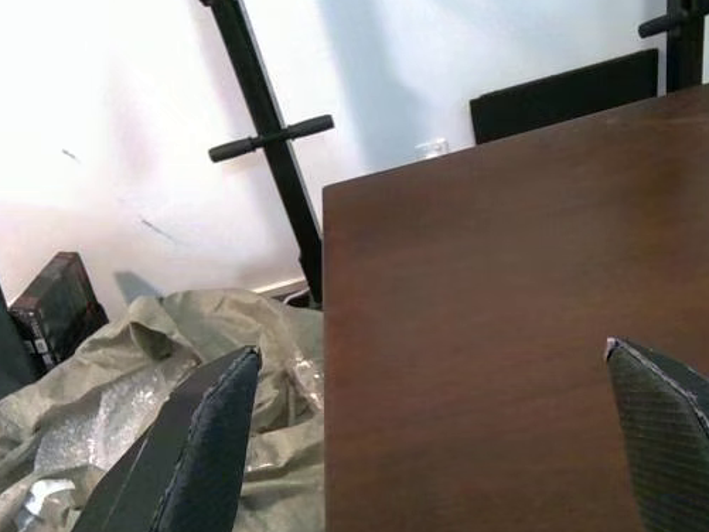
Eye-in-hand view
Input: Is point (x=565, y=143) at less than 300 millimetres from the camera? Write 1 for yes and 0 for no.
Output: 0
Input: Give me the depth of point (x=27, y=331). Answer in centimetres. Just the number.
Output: 119.4
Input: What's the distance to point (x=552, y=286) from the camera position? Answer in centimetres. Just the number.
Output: 34.1
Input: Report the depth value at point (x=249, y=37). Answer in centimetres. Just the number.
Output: 104.7
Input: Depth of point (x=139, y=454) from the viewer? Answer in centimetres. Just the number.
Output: 7.6
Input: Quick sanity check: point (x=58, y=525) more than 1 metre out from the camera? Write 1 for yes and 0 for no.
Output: 0
